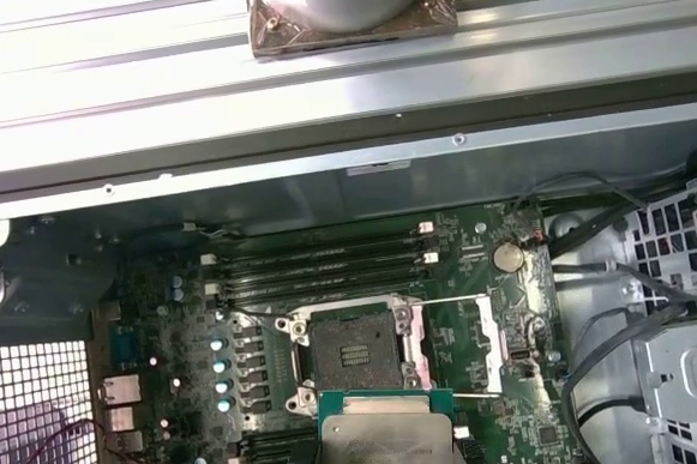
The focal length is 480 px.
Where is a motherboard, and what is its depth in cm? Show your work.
Location: (230, 331)
Endpoints: (102, 399), (565, 350)
Size in the image = sqrt((565 - 102)^2 + (399 - 350)^2) = 466 px
Physical size: about 30.4 cm
Distance = focal length * physical size / size in the image = 480 * 30.4 / 466 = 31.3 cm
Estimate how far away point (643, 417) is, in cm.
33.2
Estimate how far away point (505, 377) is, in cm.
32.3
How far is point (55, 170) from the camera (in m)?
0.188
